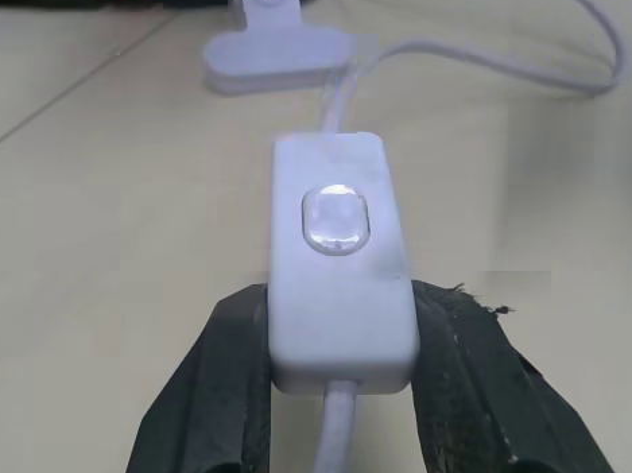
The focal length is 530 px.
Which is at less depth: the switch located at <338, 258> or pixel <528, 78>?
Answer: The switch located at <338, 258>
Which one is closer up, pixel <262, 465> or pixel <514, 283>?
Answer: Pixel <262, 465>
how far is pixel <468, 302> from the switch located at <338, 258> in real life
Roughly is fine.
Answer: 2 cm
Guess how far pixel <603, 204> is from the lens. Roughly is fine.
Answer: 20 cm
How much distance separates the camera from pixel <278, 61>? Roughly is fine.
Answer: 27 cm
